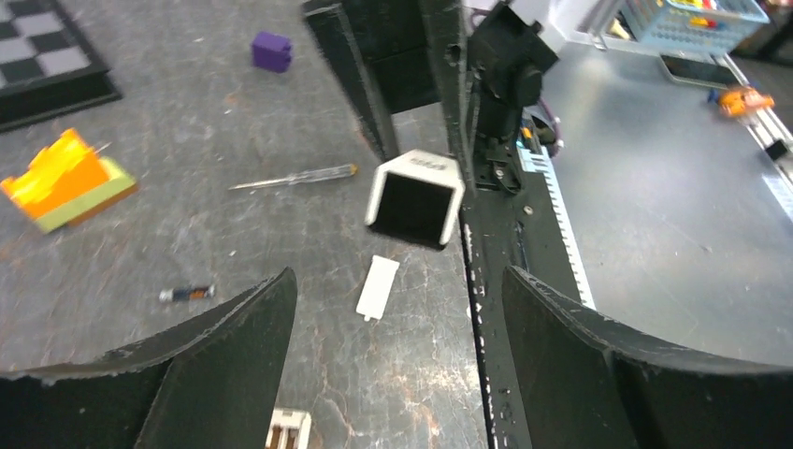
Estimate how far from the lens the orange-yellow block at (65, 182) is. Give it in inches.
12.9in

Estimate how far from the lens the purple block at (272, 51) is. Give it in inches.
19.6in

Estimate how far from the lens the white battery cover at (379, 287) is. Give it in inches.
14.8in

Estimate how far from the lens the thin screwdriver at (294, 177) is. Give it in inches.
17.0in

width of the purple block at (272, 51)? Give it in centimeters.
5.0cm

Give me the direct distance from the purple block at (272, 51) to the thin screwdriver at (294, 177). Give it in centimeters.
18.2cm

